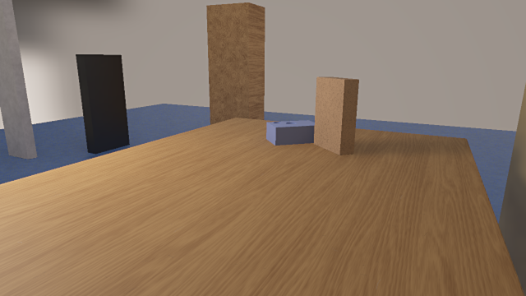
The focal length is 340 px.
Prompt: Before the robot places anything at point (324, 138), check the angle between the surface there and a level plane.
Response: Approx. 90°

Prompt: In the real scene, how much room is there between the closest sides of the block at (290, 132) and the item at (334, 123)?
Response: Approx. 0.9 cm

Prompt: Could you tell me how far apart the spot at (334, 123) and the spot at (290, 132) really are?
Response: Approx. 12.2 cm

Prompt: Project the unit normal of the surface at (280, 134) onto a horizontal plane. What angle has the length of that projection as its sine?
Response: Approx. 90°

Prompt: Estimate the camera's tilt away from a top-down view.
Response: Approx. 76°

